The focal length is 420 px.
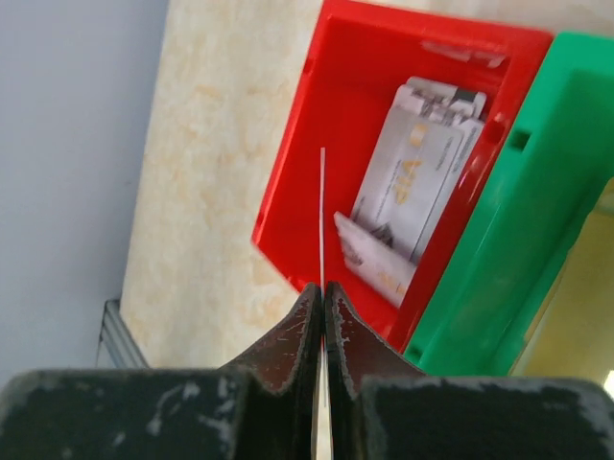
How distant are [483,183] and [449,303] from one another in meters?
0.045

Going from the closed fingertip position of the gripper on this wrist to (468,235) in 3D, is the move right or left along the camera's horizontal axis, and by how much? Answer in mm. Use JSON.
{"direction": "right", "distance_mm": 51}

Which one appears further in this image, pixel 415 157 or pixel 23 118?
pixel 23 118

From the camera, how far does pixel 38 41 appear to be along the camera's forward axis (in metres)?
0.528

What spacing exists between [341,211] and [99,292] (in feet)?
1.922

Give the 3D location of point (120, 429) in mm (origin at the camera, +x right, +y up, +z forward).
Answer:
(-14, -15, 32)

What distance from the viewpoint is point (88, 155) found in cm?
61.3

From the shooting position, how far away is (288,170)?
0.232 meters

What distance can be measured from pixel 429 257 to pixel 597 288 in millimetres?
77

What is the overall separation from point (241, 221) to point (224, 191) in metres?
0.045

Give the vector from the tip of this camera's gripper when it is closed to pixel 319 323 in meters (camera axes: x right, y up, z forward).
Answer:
(-0.003, -0.003, -0.042)

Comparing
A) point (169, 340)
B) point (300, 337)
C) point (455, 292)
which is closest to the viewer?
point (300, 337)

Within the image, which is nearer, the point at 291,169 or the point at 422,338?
the point at 422,338

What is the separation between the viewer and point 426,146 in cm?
22.1

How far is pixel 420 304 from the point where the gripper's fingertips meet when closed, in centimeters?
4.0

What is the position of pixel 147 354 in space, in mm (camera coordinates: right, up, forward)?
(-221, -173, 591)

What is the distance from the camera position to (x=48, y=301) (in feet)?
2.192

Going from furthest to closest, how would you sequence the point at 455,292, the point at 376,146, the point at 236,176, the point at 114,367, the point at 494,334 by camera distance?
the point at 114,367
the point at 236,176
the point at 376,146
the point at 494,334
the point at 455,292

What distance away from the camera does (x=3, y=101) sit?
20.98 inches

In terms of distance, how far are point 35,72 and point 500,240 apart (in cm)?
60.2

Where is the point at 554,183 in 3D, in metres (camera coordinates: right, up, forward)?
(0.091, 0.017, 0.146)

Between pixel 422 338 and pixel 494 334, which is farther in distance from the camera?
pixel 494 334

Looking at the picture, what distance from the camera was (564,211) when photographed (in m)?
0.166

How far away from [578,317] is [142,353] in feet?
1.883

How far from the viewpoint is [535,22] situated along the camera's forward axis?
20.0cm

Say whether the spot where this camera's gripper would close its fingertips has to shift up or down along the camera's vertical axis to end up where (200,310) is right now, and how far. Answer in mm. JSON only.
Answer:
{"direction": "down", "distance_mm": 69}

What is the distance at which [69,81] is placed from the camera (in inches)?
22.12
